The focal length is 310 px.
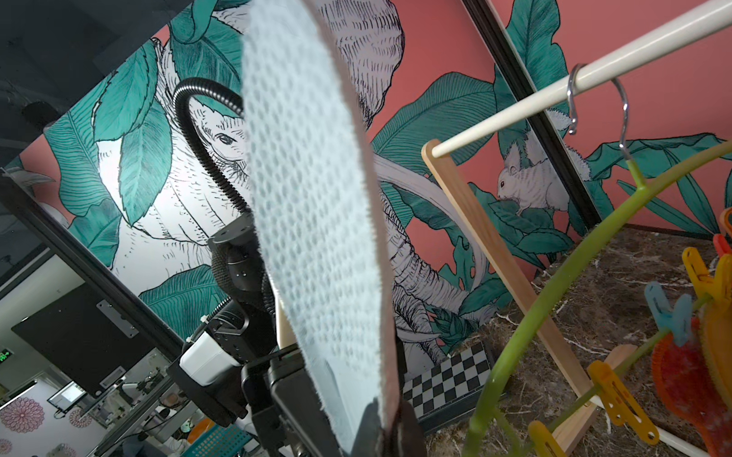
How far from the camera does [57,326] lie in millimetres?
782

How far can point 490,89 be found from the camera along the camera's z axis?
2.459ft

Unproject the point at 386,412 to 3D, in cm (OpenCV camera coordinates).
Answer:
(0.6, 4.7, 8.0)

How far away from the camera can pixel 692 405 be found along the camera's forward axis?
0.829ft

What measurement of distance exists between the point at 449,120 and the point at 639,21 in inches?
14.27

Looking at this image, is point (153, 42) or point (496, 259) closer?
point (496, 259)

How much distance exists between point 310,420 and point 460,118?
0.736 m

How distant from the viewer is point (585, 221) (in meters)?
0.811

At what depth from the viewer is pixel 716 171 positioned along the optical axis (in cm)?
48.7

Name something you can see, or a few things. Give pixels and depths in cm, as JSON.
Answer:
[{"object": "white bar", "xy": [518, 111], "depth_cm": 23.5}]

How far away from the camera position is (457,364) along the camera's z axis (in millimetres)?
666

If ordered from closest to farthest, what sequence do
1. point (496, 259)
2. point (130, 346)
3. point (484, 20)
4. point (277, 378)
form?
point (277, 378), point (496, 259), point (484, 20), point (130, 346)

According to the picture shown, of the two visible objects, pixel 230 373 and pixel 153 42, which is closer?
pixel 230 373

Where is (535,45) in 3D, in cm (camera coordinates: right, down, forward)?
(37.1, -36.9, 65.6)

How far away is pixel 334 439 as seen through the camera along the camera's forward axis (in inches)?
5.75

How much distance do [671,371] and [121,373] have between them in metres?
1.081

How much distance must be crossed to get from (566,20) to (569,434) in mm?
674

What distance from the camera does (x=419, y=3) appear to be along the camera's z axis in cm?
70.5
